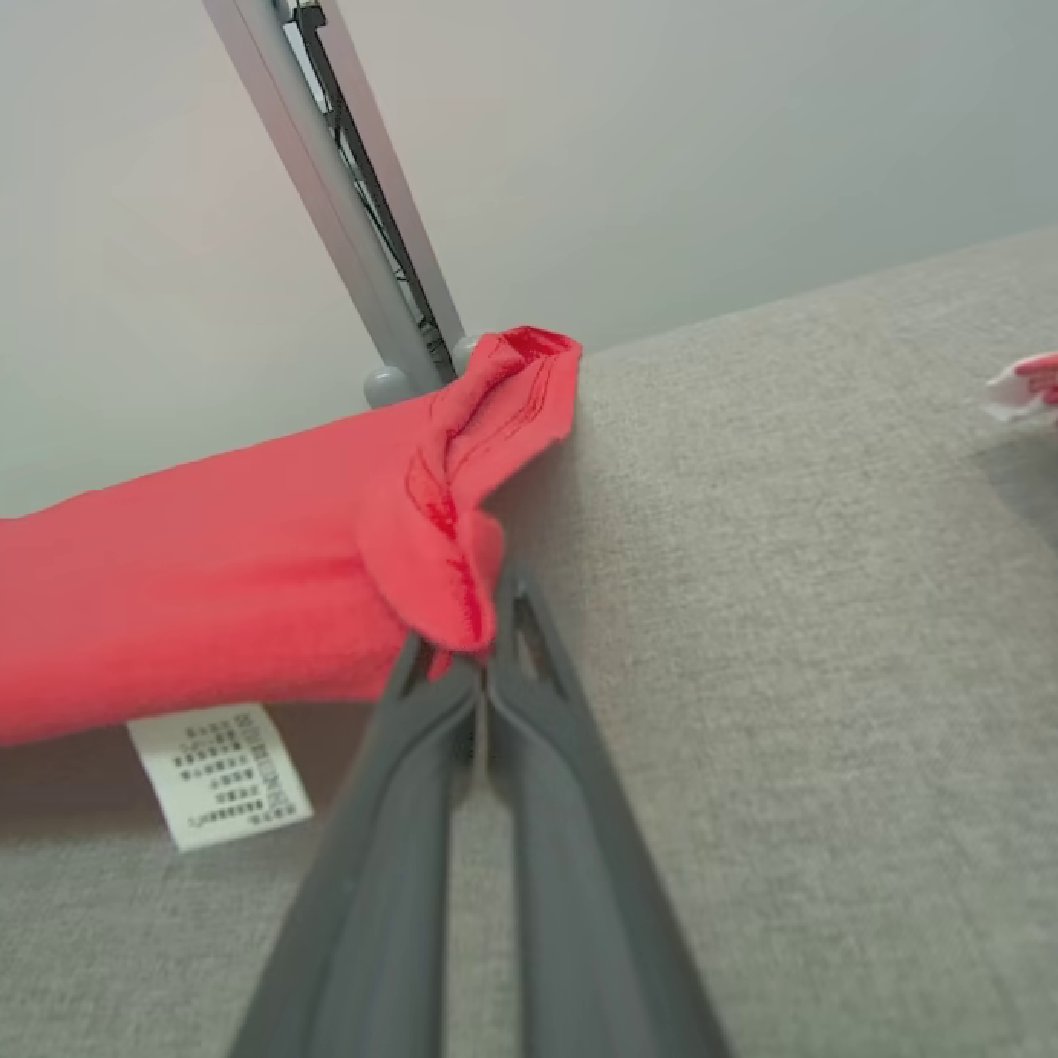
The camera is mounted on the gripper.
Hey, how wide's the care label? (in millimetres) Digits only. Answer: 25
